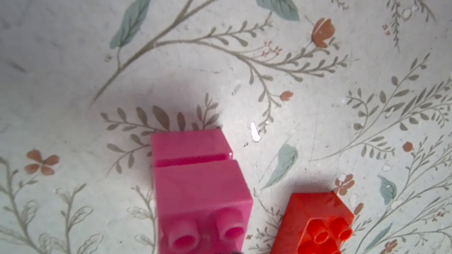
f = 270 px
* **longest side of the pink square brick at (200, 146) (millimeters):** 30
